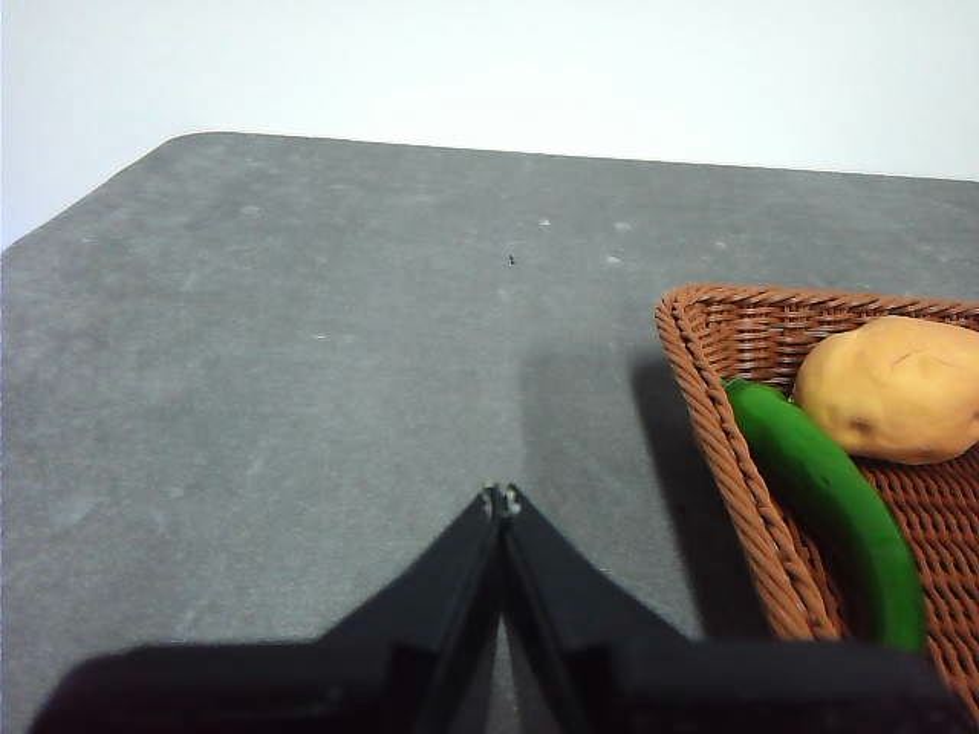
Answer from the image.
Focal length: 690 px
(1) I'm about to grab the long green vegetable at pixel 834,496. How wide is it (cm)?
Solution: It's about 2.9 cm across.
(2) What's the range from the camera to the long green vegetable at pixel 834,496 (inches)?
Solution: Somewhere near 10.5 in.
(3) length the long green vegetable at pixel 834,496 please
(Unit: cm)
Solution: Looks like 12.4 cm.
